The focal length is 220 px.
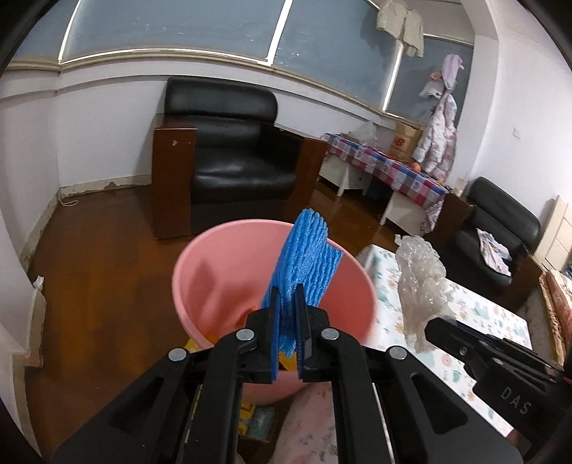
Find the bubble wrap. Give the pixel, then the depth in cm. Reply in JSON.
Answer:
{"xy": [424, 278], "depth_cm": 13.3}

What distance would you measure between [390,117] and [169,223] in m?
2.507

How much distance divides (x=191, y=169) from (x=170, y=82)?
29.69 inches

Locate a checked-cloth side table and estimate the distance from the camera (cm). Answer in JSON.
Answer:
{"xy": [390, 171], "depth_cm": 153.2}

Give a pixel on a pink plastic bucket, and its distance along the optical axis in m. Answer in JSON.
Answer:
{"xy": [222, 271], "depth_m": 0.296}

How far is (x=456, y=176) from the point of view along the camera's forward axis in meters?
1.498

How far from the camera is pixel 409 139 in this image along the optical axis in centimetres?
157.8

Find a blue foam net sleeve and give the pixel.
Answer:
(307, 257)

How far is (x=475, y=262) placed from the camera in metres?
1.003

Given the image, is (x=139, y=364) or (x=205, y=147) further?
(x=205, y=147)

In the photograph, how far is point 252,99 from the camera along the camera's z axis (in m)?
1.283

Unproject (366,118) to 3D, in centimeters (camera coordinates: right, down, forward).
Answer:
(88.9, -130.0, 209.6)

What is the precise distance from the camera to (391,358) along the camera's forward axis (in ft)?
0.197

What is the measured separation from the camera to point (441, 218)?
1219mm

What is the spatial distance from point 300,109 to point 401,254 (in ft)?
6.229

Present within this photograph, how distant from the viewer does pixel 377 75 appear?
5.941 feet

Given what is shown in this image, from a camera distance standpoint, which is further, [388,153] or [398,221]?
[388,153]

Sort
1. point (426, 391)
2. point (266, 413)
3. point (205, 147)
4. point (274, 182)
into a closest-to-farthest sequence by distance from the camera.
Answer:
1. point (426, 391)
2. point (266, 413)
3. point (274, 182)
4. point (205, 147)

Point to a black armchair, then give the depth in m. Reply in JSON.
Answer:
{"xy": [229, 154], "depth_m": 1.175}

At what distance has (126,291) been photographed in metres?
0.674

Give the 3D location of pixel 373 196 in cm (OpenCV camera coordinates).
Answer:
(91.9, -41.6, 220.2)

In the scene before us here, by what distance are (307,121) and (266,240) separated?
1.826 meters
